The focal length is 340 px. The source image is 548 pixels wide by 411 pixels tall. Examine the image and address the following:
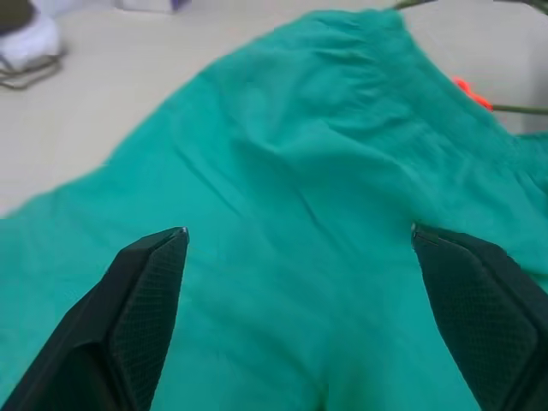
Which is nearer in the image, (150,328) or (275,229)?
(150,328)

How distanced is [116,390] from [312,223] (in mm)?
160

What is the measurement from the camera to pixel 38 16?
425 mm

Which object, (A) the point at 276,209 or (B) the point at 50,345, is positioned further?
(A) the point at 276,209

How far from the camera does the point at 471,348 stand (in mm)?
73

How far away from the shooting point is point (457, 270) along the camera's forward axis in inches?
3.05

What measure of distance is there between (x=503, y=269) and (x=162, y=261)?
0.074 m

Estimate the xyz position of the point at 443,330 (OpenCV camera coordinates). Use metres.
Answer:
(0.043, 0.031, 0.084)

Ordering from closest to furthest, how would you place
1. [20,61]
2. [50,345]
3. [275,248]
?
1. [50,345]
2. [275,248]
3. [20,61]

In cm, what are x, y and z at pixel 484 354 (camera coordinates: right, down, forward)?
(4.3, 3.0, 6.9)

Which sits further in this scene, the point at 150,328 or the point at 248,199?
the point at 248,199

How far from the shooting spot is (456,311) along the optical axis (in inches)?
3.08

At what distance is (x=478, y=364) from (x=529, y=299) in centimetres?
1.9

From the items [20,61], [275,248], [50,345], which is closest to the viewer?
[50,345]

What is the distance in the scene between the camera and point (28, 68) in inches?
16.13

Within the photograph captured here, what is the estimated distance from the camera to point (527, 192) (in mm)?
220

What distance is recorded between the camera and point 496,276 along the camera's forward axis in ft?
0.218

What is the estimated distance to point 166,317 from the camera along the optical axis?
82 mm

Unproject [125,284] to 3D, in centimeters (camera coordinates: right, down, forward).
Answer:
(-2.9, 1.5, 6.6)

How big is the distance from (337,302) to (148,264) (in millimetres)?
124

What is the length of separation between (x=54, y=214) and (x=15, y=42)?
31.8 cm

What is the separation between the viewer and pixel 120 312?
61 millimetres

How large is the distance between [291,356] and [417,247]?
0.086 meters
